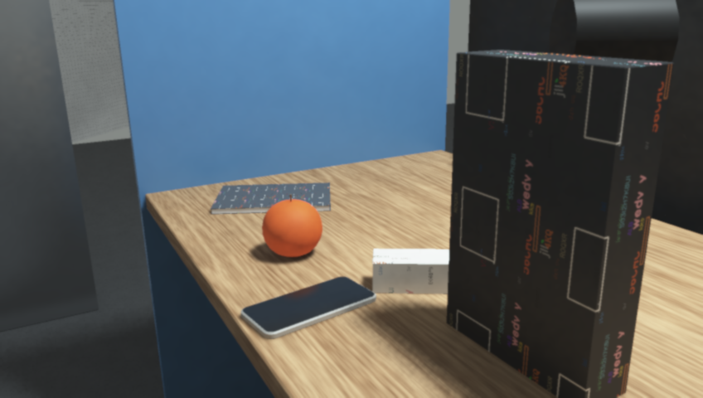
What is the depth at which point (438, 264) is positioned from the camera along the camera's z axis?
71.1 cm

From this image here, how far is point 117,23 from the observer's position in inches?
40.69

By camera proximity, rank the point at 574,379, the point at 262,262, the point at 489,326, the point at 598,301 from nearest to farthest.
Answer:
the point at 598,301, the point at 574,379, the point at 489,326, the point at 262,262

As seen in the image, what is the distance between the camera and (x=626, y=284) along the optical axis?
1.608ft

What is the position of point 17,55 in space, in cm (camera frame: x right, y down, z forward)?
(-98.0, -42.0, 176.3)

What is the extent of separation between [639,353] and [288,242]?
0.433 m

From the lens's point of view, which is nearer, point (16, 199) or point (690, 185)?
point (690, 185)

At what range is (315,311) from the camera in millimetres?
670

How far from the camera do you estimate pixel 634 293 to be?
0.500 metres

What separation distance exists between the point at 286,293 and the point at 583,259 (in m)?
0.356

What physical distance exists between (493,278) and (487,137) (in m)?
0.136

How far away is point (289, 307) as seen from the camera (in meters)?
0.680

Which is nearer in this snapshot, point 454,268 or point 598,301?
point 598,301

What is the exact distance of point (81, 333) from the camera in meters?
1.927

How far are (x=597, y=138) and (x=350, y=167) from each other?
864mm

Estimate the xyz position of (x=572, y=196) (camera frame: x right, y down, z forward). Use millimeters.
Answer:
(176, -2, 478)

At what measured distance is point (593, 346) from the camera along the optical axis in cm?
48.9
